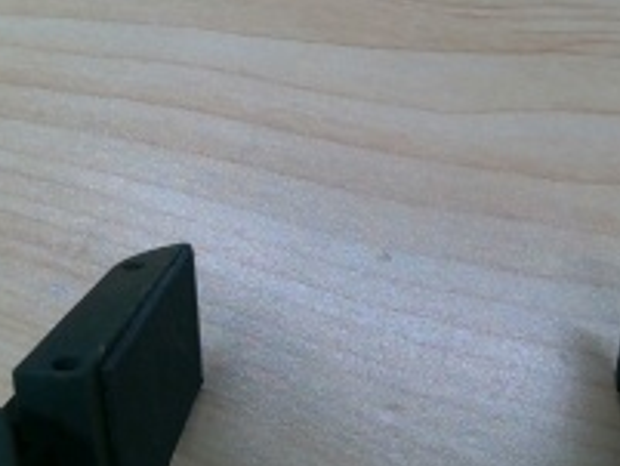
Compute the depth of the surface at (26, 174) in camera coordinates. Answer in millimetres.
129 millimetres

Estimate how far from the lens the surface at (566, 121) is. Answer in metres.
0.13 metres

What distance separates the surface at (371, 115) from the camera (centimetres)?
13 centimetres

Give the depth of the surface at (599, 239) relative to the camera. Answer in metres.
0.11 metres

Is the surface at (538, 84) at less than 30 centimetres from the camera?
Yes

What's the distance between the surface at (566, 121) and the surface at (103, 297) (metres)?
0.09 metres

